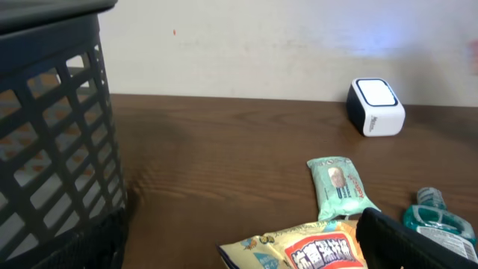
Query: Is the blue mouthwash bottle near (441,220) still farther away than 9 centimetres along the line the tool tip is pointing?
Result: yes
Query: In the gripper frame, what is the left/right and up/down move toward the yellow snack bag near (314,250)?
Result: right: 8.2 centimetres / down: 16.1 centimetres
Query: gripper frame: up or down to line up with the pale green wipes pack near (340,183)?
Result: down
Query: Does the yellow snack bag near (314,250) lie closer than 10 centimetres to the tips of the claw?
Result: no
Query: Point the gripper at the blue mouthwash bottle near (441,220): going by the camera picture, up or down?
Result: down
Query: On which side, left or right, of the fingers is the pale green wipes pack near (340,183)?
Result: right
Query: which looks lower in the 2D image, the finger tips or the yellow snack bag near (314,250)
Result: the yellow snack bag near (314,250)
